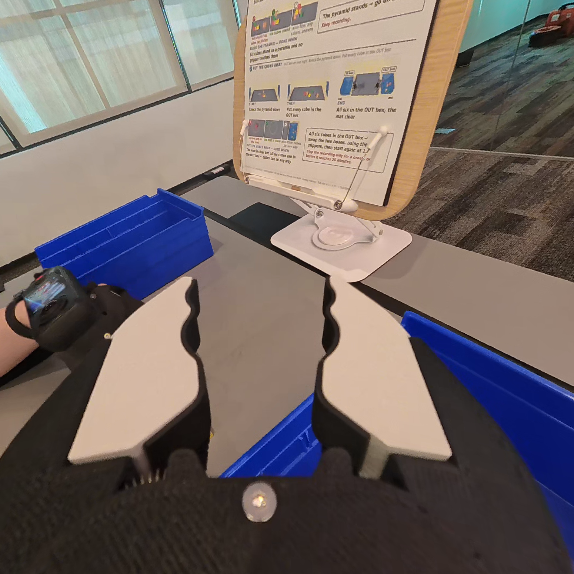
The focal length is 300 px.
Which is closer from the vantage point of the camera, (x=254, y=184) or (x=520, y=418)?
(x=520, y=418)

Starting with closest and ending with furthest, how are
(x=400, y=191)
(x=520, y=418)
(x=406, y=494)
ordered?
(x=406, y=494) → (x=520, y=418) → (x=400, y=191)

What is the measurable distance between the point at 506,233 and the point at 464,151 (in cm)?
122.3

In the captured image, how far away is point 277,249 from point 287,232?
2.18 inches

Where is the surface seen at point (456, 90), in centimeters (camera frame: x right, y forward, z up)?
(207.0, 393.7, 243.7)

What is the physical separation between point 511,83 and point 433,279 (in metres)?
4.663

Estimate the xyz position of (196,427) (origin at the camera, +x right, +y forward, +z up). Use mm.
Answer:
(-23, 71, -35)

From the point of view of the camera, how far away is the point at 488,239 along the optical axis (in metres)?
1.641

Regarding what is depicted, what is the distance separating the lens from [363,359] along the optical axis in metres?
0.085

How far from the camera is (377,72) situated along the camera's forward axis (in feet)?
1.073

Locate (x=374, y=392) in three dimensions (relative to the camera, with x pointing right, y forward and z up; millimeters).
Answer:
(21, 75, -26)

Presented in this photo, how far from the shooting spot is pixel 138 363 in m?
0.079

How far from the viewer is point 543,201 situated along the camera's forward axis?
5.979ft

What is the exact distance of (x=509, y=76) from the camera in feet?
13.063

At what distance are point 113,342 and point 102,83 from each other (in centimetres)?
321.4

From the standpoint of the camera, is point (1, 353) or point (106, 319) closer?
point (106, 319)

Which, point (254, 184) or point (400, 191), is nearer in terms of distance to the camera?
point (400, 191)

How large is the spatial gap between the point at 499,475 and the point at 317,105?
421 mm

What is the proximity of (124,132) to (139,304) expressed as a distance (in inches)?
115.57

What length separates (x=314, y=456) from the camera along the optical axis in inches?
10.61

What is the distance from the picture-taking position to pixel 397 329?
98 millimetres

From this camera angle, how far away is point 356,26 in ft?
1.090

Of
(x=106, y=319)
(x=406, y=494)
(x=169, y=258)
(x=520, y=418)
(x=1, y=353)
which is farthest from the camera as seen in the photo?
(x=169, y=258)
